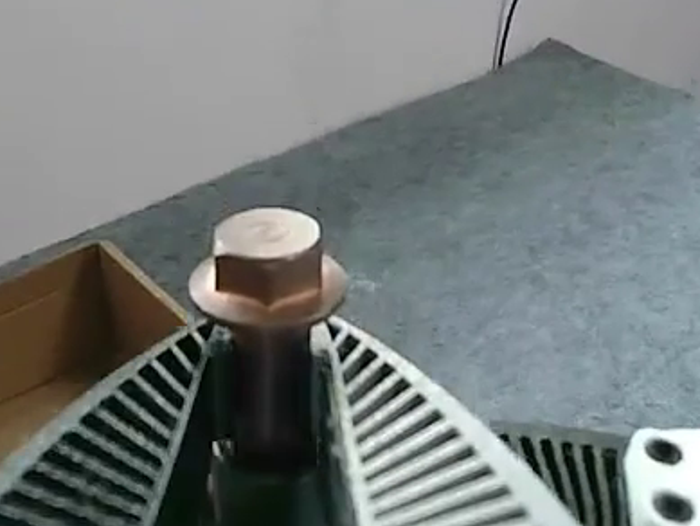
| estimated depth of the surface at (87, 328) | 395 mm |
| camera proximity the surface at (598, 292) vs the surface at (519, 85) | The surface at (598, 292) |
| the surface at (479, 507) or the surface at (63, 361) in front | The surface at (479, 507) |
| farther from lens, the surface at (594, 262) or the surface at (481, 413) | The surface at (594, 262) |
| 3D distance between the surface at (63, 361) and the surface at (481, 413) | 201 mm |
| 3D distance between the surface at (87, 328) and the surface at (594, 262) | 276 mm |
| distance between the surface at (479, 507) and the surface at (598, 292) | 377 mm |
